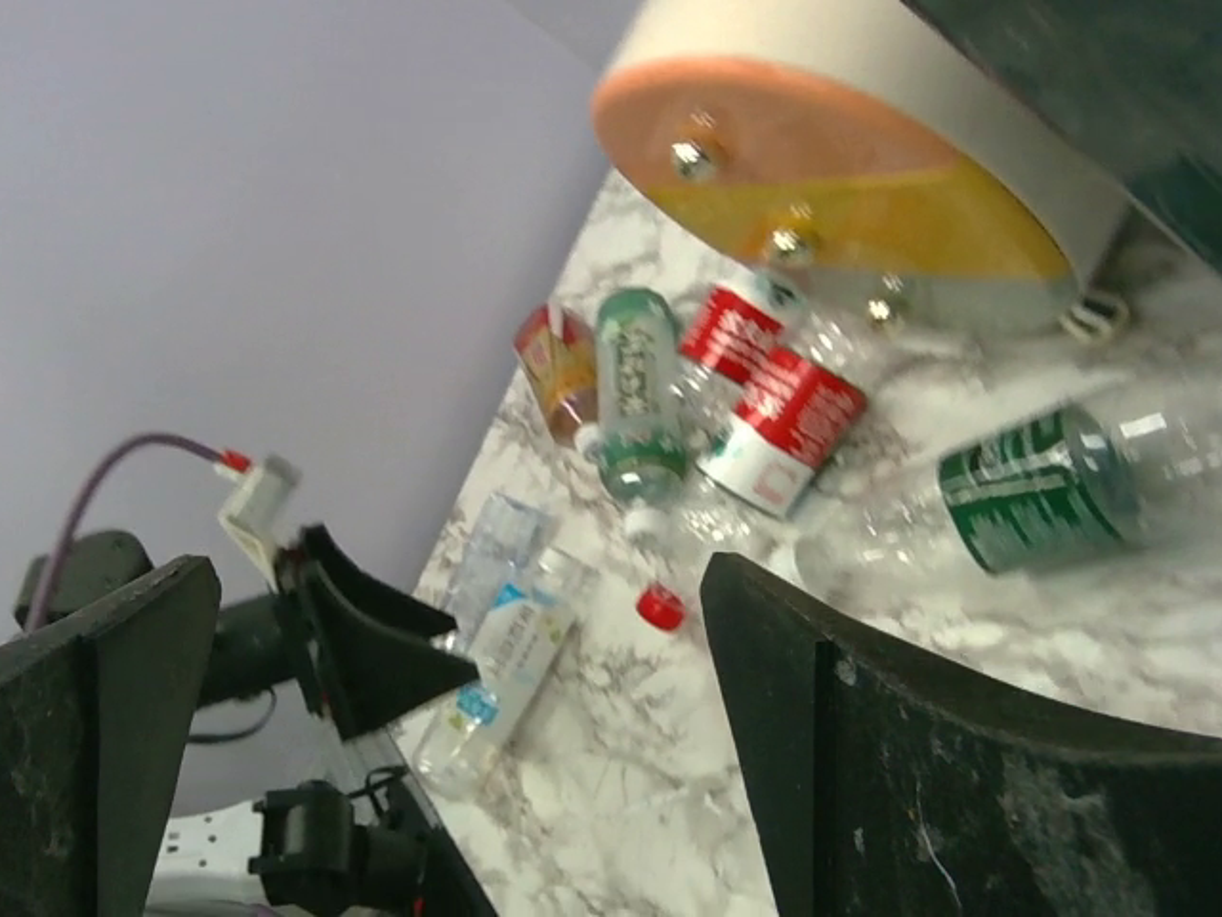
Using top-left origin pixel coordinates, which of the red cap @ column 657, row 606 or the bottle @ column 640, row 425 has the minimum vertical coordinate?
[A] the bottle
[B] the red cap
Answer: A
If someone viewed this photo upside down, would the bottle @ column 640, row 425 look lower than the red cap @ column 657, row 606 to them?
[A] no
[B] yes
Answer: B
